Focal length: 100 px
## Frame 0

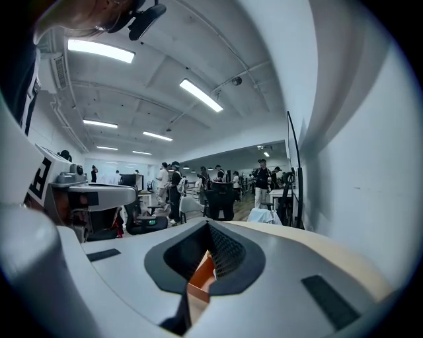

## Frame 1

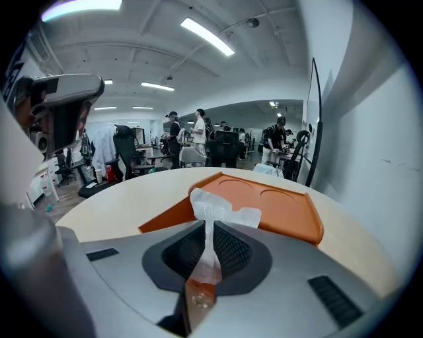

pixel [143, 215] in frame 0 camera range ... 1.26 m
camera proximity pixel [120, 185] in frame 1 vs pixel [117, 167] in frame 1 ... pixel [120, 185] in frame 1
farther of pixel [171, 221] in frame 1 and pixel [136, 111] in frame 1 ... pixel [136, 111] in frame 1
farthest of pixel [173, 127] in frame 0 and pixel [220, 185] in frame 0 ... pixel [173, 127] in frame 0
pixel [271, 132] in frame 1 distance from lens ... 1.85 m
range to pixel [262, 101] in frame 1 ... 2.29 m
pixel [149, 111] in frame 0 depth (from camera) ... 2.98 m
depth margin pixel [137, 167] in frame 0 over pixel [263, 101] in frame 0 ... 3.10 m
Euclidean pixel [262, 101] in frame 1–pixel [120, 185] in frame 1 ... 3.37 m
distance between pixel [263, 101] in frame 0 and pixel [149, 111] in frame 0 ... 3.76 m
